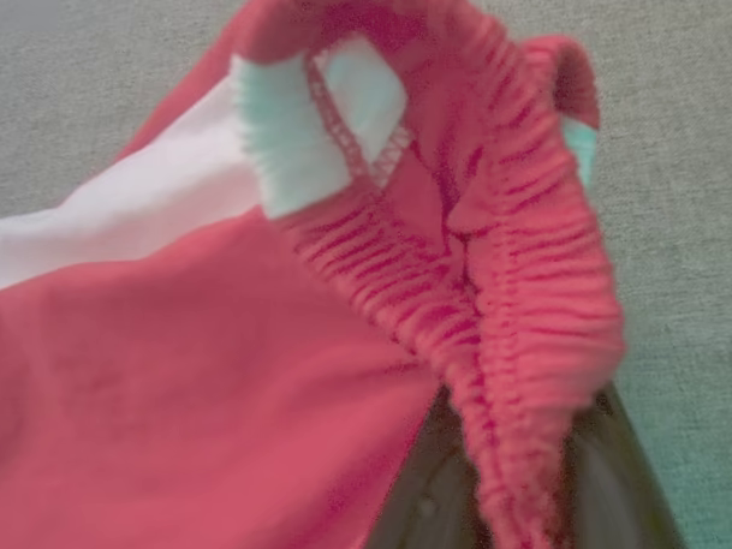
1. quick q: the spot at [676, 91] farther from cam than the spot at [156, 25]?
No
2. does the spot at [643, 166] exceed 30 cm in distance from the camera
No
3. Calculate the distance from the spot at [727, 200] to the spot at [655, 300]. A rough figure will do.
4 cm
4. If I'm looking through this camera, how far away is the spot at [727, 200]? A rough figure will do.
14 cm
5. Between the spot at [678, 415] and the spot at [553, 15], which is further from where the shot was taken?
The spot at [553, 15]
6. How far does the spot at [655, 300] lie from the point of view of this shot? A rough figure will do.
14 cm
